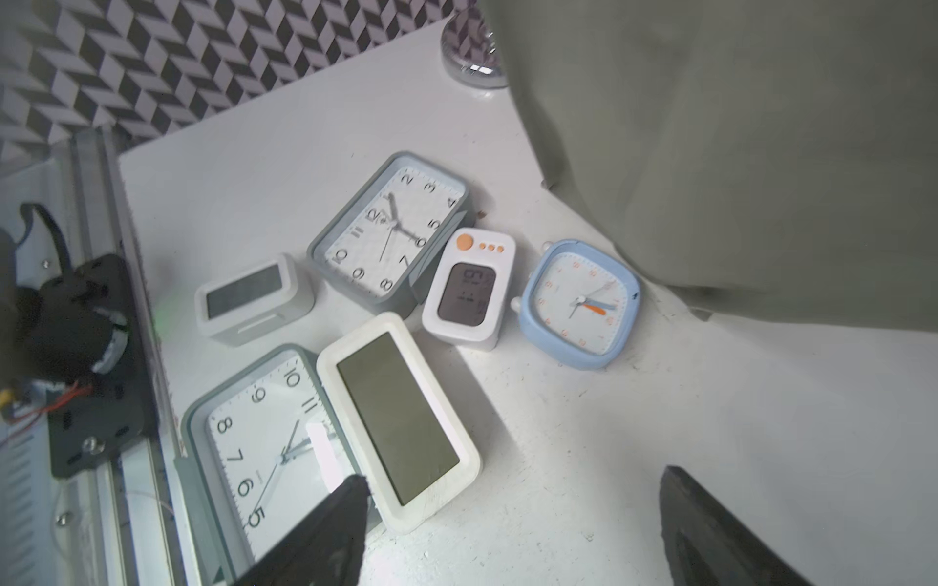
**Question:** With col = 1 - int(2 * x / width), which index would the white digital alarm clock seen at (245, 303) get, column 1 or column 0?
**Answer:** column 1

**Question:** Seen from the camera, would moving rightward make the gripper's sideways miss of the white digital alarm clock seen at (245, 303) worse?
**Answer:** yes

